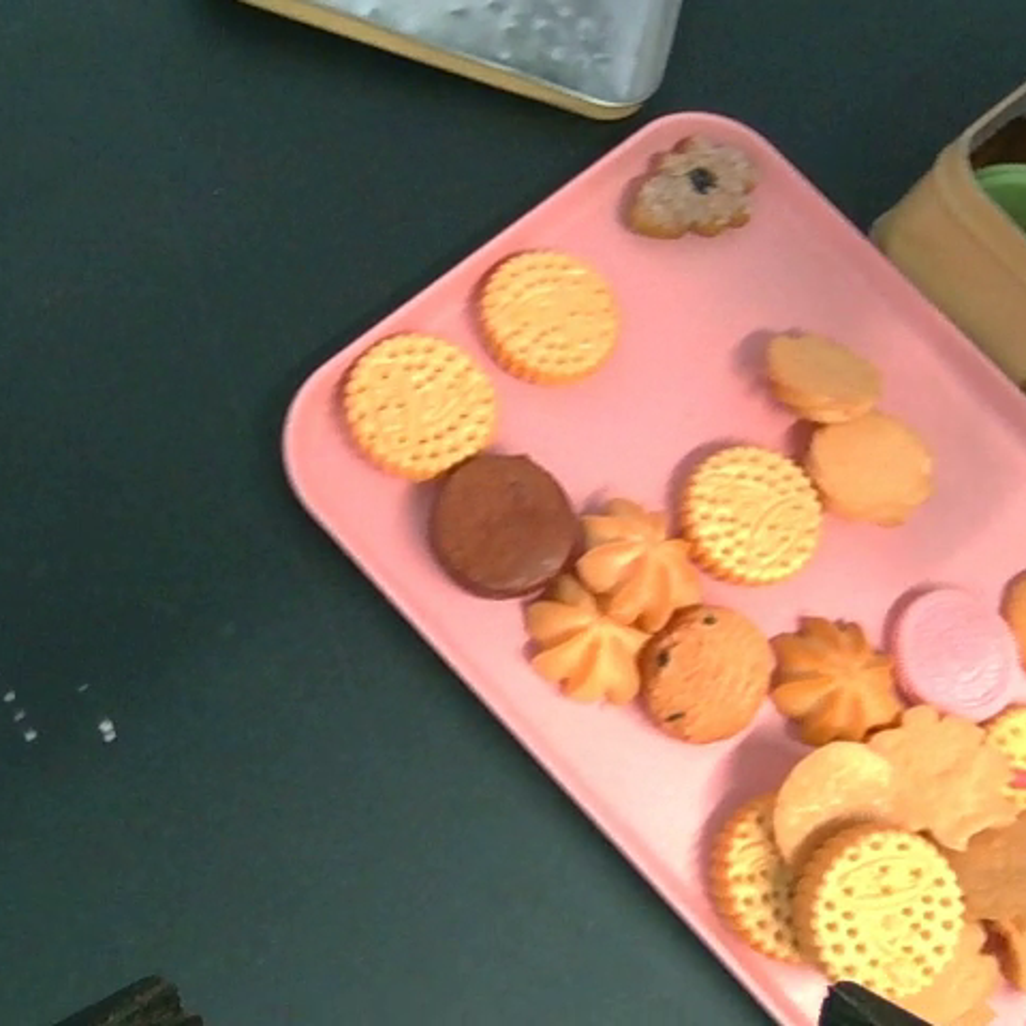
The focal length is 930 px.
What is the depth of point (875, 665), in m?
0.294
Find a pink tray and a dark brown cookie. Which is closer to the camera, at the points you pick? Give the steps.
Pink tray: pixel (1024, 507), depth ≈ 33.2 cm
Dark brown cookie: pixel (503, 514), depth ≈ 28.0 cm
Compare the depths: 28.0 < 33.2
Answer: dark brown cookie
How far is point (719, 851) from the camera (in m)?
0.274
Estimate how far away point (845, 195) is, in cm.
36.0
